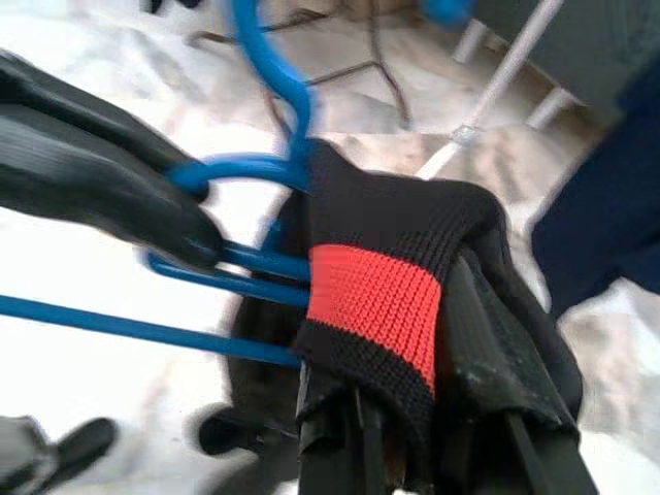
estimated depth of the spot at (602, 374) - 103 centimetres
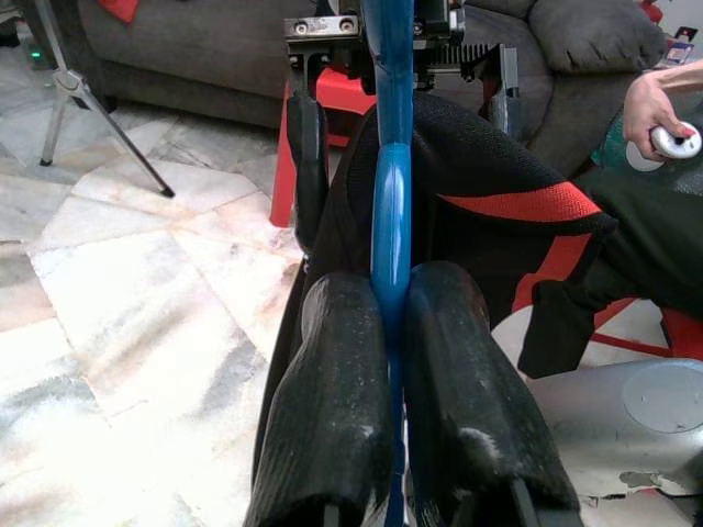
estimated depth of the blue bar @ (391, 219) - 10 centimetres
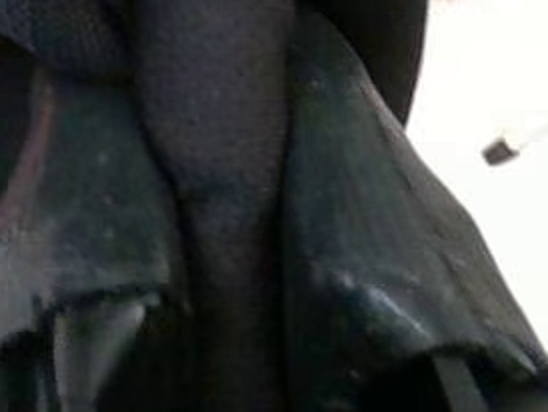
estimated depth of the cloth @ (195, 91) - 6 centimetres
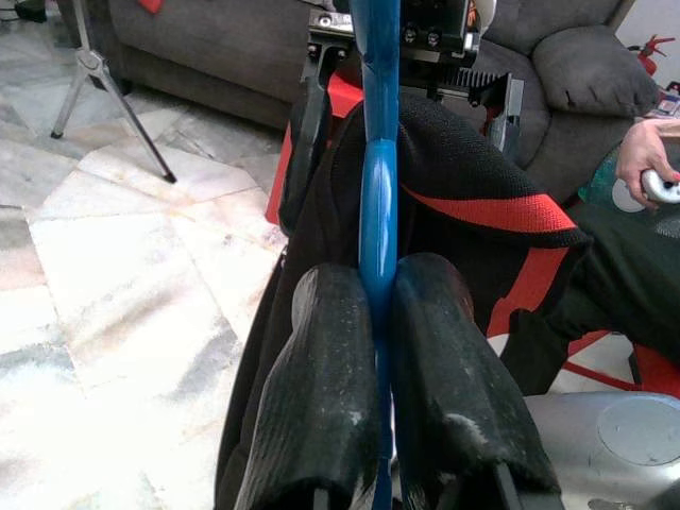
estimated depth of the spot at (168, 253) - 110 centimetres
